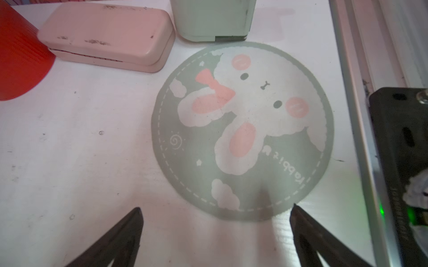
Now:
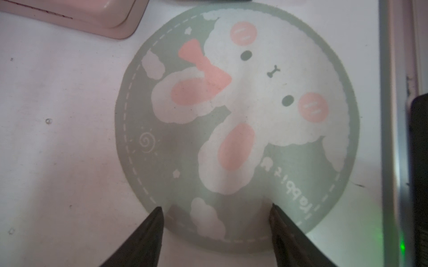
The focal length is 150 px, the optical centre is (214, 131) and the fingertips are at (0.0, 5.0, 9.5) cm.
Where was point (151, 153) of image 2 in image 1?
[179, 149]
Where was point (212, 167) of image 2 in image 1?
[226, 156]
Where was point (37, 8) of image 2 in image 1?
[98, 57]
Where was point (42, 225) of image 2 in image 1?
[95, 210]
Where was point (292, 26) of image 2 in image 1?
[275, 54]
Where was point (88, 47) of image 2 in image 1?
[130, 80]
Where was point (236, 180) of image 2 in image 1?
[244, 164]
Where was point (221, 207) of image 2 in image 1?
[234, 185]
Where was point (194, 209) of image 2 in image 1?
[214, 188]
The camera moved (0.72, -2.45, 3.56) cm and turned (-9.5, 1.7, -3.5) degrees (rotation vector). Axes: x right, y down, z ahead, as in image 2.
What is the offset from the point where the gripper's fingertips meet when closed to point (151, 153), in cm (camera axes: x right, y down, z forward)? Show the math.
In image 1: (179, 149)
Lens distortion: small
With the camera's turn undone = (179, 149) rotated by (9.5, -1.7, 3.5) degrees = (174, 122)
Parallax in y = 122 - 153 = -31 px
Pixels from centre = 122 - 131 = -9 px
Depth = (focal length * move down - pixels from centre * move ahead) / parallax = (150 * (-2.45) - (-9) * 3.56) / (-31) = (-367.5 - (-32.04)) / (-31) = -335.46 / (-31) = 10.8 cm
Right of the camera = (x - centre x) * depth / focal length = (151 - 214) * 10.8 / 150 = -4.5 cm
Down from the camera = (y - centre y) * depth / focal length = (153 - 131) * 10.8 / 150 = 1.6 cm
From the fingertips = (right, down, depth) - fingertips = (-4.5, 1.6, 10.8) - (0.0, 5.0, 9.5) = (-4.5, -3.4, 1.3) cm
Would closing now pinch that exact spot? no
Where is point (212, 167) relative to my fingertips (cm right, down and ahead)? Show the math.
In image 1: (226, 156)
Lens distortion: small
With the camera's turn undone = (226, 156) rotated by (9.5, -1.7, 3.5) degrees = (221, 131)
Parallax in y = 131 - 167 = -36 px
Pixels from centre = 131 - 131 = 0 px
Depth = (focal length * move down - pixels from centre * move ahead) / parallax = (150 * (-2.45) - 0 * 3.56) / (-36) = (-367.5 - 0) / (-36) = -367.5 / (-36) = 10.2 cm
Right of the camera ≈ -0.1 cm
Down from the camera ≈ 2.3 cm
From the fingertips = (right, down, depth) - fingertips = (-0.1, 2.3, 10.2) - (0.0, 5.0, 9.5) = (-0.1, -2.7, 0.7) cm
Would closing now pinch that exact spot? no
